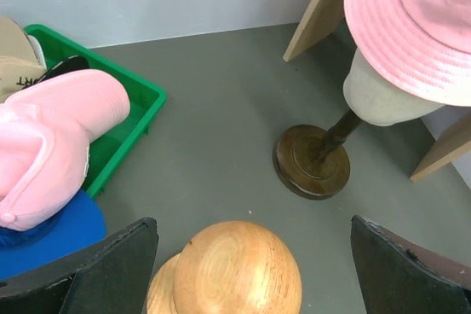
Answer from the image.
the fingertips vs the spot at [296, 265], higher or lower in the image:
higher
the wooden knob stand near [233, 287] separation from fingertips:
6 inches
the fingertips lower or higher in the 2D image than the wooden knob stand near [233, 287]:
higher
